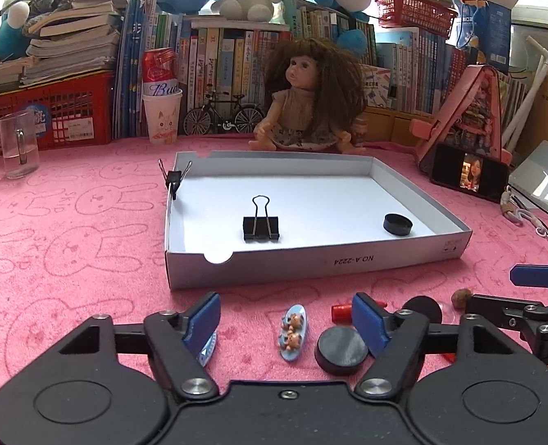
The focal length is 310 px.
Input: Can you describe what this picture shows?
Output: A black gripper reaches toward a pink-covered table holding a shallow white box with a binder clip in it, various small items and a long-haired doll, with shelves of books behind.
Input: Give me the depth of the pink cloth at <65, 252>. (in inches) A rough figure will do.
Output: 9
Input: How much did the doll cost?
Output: Can't tell from the photo.
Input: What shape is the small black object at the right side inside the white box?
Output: Round, like a short disc.
